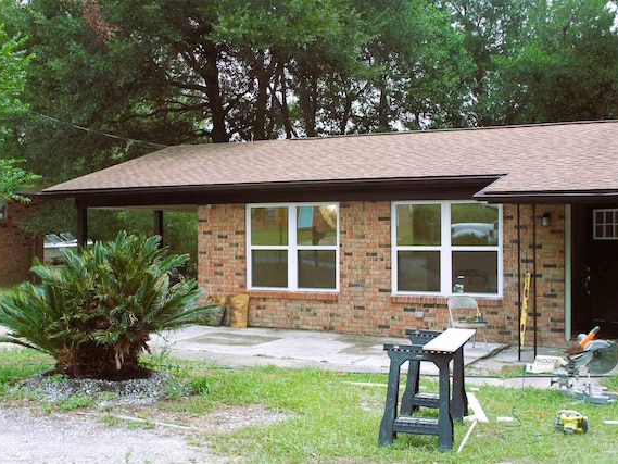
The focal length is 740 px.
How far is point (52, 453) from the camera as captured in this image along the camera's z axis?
539 cm

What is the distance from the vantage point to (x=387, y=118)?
26.4 m

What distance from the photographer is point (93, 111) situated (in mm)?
21949

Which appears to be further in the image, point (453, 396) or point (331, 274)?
point (331, 274)

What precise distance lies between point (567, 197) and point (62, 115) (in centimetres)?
1668

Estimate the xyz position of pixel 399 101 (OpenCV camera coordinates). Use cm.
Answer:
(316, -458, 2612)

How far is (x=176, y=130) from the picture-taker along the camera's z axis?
2542 cm

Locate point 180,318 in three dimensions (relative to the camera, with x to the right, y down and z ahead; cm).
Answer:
(-128, 87, 744)

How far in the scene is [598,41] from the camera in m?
24.9

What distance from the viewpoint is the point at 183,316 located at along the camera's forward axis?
746 centimetres

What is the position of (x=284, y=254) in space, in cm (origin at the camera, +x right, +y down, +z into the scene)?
(-45, 41, 1327)

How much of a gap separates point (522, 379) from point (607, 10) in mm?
21368

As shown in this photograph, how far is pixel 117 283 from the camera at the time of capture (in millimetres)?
7227

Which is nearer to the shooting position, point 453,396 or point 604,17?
point 453,396

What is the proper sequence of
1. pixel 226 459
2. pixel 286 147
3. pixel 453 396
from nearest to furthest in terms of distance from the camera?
pixel 226 459 → pixel 453 396 → pixel 286 147

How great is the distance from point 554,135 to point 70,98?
14.3m

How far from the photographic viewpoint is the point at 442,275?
39.4ft

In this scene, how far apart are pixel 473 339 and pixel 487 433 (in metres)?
5.73

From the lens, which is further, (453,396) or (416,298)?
(416,298)

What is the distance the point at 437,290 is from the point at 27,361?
6.28m

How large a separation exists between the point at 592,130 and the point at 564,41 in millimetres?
14577

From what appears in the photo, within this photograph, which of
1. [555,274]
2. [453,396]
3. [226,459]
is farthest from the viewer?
[555,274]

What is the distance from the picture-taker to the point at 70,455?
533 centimetres
